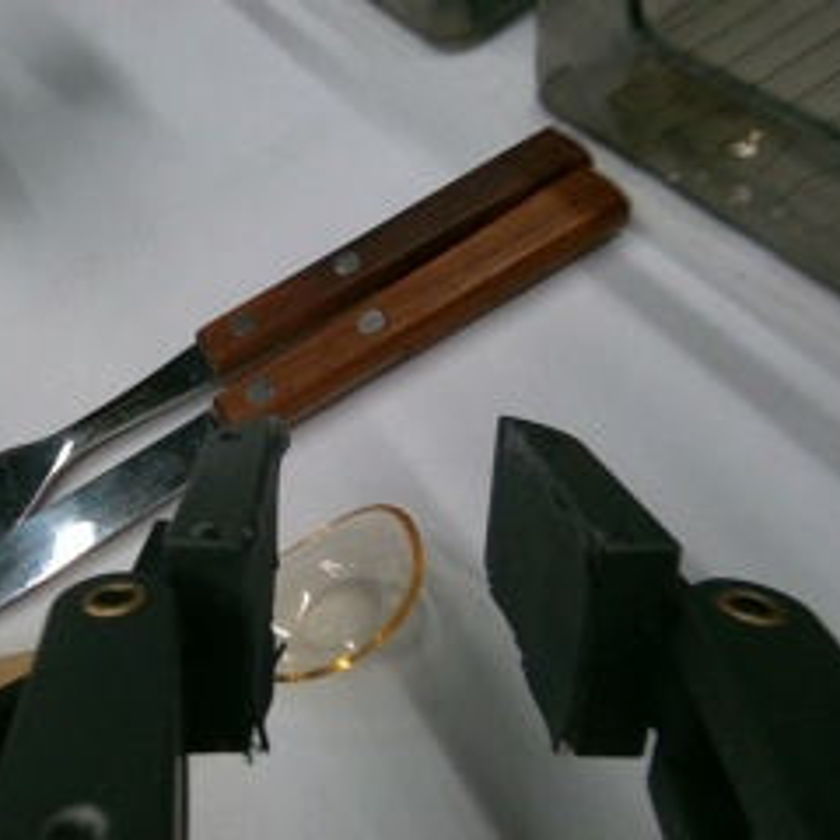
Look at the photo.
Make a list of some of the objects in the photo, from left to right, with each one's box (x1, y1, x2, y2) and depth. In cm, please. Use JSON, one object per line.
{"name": "knife with wooden handle", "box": [196, 130, 592, 378], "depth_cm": 16.9}
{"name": "clear glass bowl", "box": [273, 504, 424, 682], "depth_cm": 13.8}

